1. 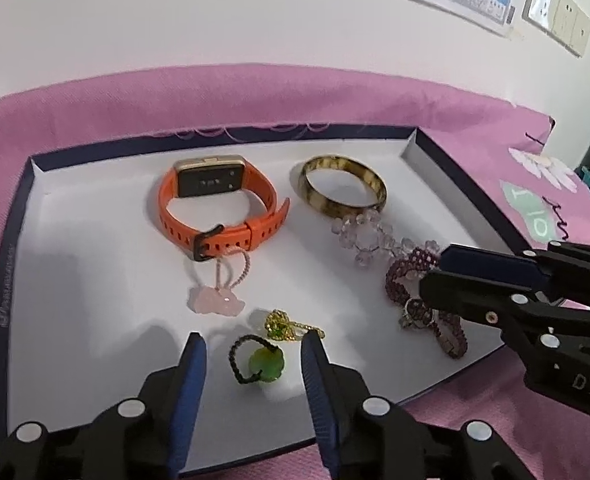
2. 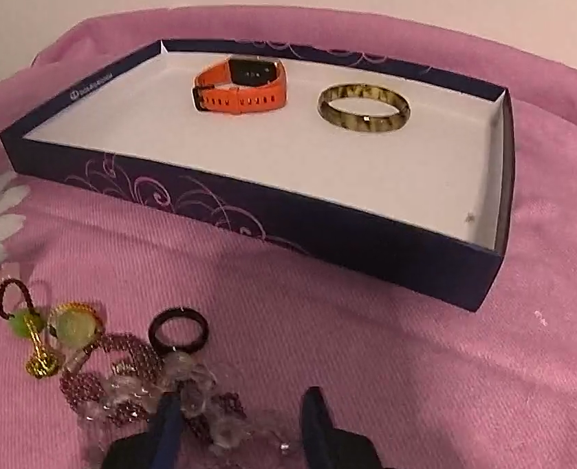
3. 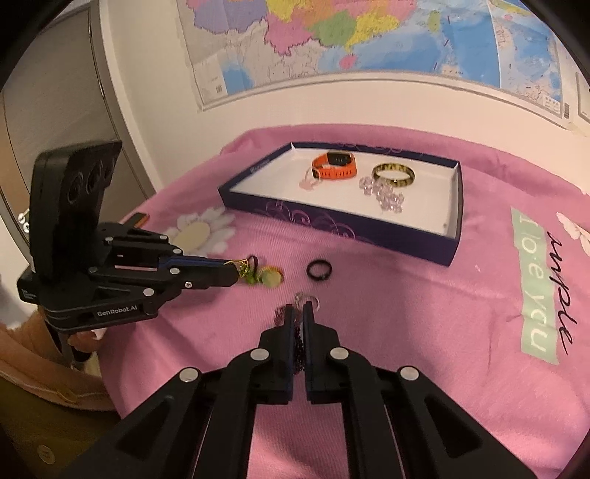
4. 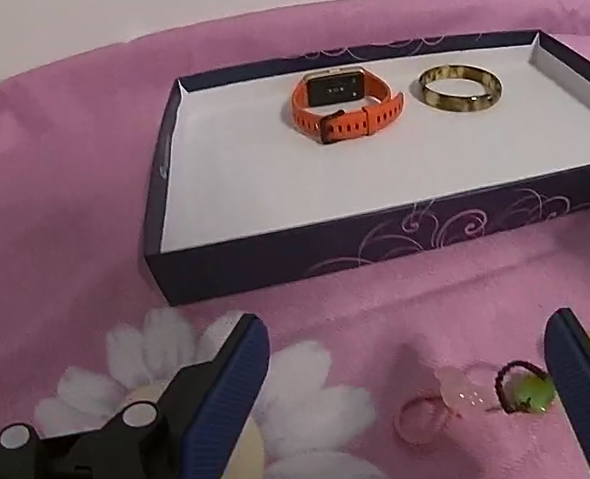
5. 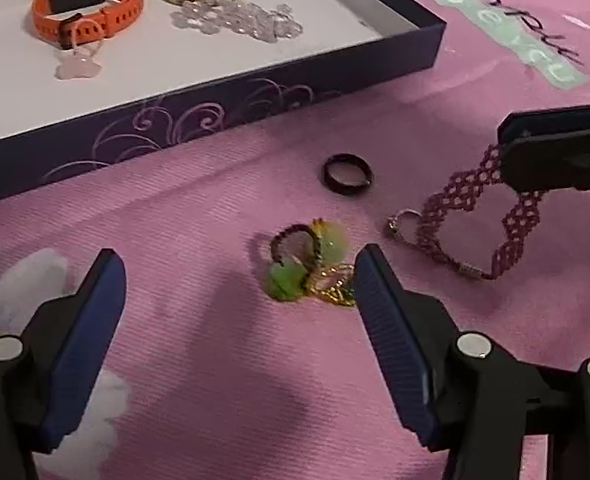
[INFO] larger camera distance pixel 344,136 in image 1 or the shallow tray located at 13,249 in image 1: pixel 344,136 in image 1
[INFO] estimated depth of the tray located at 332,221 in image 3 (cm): 21.4
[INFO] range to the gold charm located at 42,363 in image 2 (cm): 13.5
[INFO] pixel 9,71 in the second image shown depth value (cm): 63.0
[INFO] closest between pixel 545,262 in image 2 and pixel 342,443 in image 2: pixel 342,443 in image 2
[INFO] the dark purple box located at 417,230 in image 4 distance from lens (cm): 20.0
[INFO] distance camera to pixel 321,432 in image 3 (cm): 10.3
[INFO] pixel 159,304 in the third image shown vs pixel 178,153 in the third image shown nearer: pixel 159,304 in the third image shown
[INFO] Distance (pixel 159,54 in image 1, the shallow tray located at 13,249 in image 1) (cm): 19.9
